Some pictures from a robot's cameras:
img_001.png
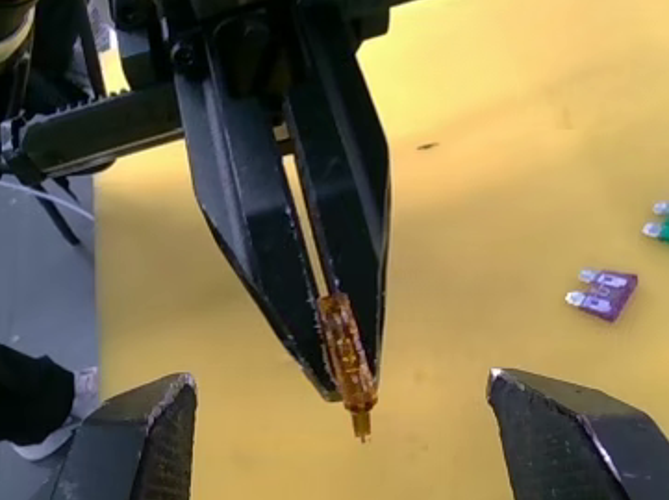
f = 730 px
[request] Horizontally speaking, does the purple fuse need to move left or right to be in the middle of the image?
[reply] left
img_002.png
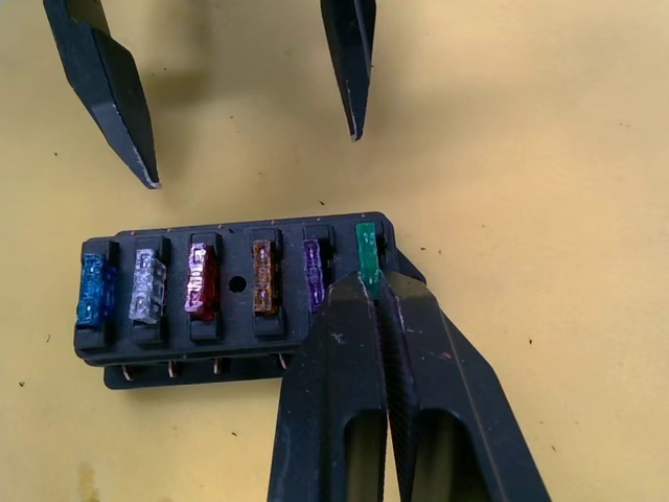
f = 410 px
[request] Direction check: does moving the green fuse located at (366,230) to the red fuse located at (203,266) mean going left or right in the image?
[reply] left
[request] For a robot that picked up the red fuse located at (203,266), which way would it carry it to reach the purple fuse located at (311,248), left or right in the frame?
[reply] right
